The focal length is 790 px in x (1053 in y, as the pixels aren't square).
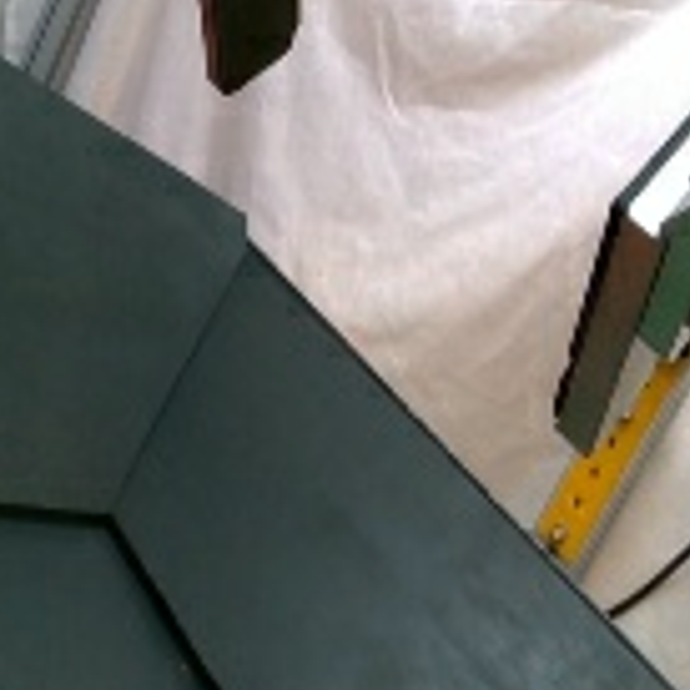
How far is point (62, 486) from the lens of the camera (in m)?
0.49

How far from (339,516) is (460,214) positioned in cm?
24.9

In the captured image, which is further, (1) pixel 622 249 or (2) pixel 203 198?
(2) pixel 203 198

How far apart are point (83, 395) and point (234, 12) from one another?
15.92 inches

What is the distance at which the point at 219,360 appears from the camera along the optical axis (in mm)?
595

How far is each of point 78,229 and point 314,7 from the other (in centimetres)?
37.2

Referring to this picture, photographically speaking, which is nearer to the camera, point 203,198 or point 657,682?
point 657,682

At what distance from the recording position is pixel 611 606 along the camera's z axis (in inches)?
22.73

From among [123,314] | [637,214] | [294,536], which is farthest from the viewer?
[123,314]

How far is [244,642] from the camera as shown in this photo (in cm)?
46.5

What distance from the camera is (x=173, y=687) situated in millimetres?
442

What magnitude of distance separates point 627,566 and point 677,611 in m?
0.04

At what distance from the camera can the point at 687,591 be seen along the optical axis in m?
0.55

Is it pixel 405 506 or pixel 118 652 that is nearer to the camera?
pixel 118 652

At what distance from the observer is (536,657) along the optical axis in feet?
1.52

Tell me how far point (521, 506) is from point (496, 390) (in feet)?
0.23

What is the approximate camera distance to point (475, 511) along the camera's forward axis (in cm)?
52.1

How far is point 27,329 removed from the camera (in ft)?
1.56

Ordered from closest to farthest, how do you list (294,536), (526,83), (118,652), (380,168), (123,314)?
(118,652) < (294,536) < (123,314) < (526,83) < (380,168)

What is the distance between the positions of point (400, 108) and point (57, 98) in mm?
325

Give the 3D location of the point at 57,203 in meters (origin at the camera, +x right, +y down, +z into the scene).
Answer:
(-0.183, -0.068, 0.506)

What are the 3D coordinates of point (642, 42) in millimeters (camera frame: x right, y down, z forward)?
(238, -182, 629)

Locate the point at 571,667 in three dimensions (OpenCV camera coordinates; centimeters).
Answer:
(13.4, 14.3, 46.2)
